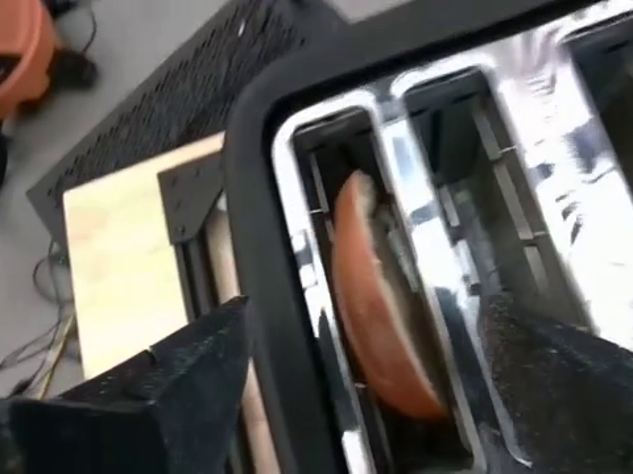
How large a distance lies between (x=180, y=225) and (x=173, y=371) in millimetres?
263

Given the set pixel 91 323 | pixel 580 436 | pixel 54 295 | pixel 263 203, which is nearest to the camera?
pixel 580 436

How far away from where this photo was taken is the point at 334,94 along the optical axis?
156 millimetres

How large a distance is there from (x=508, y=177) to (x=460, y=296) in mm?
49

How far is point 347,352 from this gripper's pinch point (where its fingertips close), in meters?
0.03

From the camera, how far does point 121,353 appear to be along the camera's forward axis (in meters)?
0.33

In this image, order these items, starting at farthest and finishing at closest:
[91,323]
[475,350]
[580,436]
[91,323] > [475,350] > [580,436]

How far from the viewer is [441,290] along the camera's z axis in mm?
127

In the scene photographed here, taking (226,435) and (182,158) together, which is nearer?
(226,435)

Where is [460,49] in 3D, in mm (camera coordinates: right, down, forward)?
(50, -65, 147)

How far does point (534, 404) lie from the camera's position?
0.08 m

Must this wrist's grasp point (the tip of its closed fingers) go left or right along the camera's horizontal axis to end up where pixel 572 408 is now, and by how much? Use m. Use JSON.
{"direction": "right", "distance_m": 0.030}

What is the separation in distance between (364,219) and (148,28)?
1366 millimetres

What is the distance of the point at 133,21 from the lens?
127.0 centimetres

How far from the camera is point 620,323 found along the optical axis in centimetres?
11.6

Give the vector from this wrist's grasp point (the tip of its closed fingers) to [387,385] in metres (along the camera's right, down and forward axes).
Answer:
(0.008, 0.024, 0.018)

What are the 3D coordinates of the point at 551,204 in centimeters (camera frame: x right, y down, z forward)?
(7.2, -1.0, 12.8)

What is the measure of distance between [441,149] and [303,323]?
112 millimetres

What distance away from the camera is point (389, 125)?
146 millimetres

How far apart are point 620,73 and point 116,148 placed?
2.231 ft

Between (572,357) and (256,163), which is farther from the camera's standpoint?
(256,163)

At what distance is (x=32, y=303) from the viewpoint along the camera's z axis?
1164 mm

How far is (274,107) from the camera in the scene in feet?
0.51

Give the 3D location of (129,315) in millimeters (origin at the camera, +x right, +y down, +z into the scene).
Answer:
(-144, 61, 332)

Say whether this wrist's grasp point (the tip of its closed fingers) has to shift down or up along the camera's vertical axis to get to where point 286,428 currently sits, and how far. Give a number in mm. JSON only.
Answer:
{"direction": "down", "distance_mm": 36}

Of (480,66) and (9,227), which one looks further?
(9,227)

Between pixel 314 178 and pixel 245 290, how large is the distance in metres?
0.05
